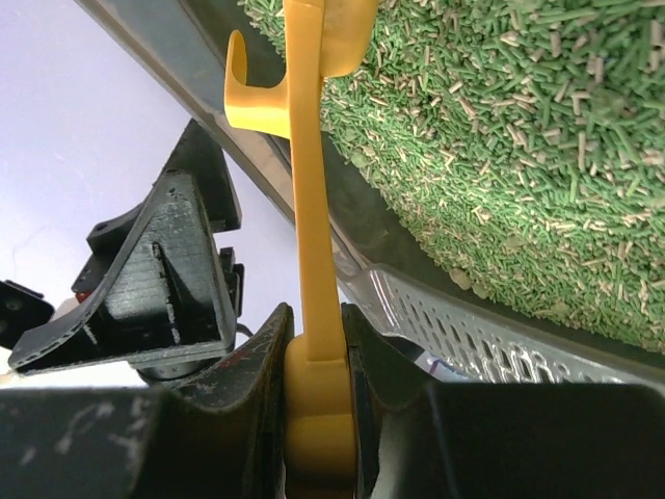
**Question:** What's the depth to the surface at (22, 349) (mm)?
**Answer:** Roughly 185 millimetres from the viewpoint.

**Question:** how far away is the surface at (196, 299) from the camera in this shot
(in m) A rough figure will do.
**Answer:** About 0.19 metres from the camera.

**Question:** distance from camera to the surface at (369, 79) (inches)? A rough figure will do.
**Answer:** Maybe 7 inches.

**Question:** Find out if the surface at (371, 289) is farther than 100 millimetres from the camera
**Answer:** yes

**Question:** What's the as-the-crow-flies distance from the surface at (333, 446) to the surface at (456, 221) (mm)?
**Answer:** About 168 millimetres, straight-line.

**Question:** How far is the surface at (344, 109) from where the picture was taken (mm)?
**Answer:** 221 millimetres, roughly.

